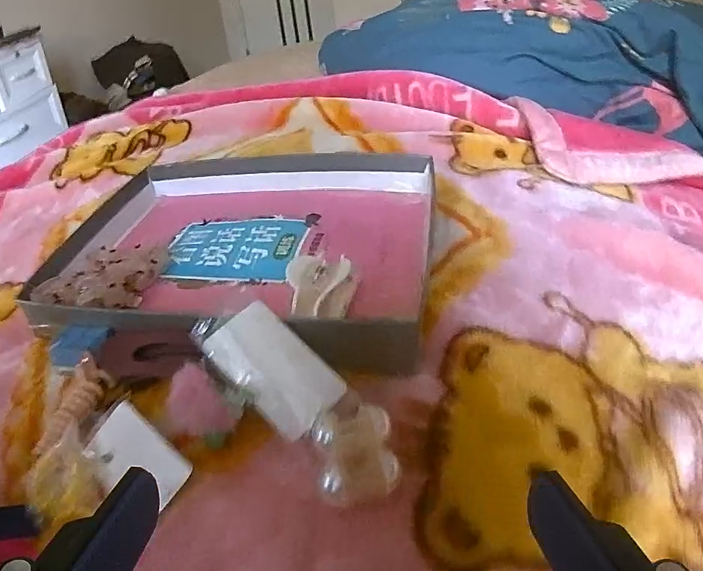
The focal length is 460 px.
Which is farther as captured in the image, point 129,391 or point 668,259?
point 668,259

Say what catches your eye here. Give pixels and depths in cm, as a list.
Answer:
- blue quilt (572, 30): 48.9 cm

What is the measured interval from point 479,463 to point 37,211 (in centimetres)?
59.4

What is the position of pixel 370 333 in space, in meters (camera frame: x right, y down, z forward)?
(0.010, 0.025, 0.244)

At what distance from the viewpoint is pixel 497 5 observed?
21.28 inches

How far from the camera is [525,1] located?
0.52 meters

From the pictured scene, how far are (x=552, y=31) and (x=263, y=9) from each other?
3164 millimetres

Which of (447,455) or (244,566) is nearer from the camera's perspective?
(244,566)

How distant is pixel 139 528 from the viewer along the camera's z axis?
0.284 feet

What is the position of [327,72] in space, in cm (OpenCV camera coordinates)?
(-4.6, -44.1, 86.9)

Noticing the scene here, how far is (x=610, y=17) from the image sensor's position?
462mm

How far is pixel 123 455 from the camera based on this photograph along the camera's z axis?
0.658 ft

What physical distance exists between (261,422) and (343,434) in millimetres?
62

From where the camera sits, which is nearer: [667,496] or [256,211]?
[667,496]

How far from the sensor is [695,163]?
0.40 metres

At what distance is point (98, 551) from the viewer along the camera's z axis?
2.69 inches

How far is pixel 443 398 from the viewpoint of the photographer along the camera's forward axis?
0.788ft

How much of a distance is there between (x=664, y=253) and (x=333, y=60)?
714 millimetres
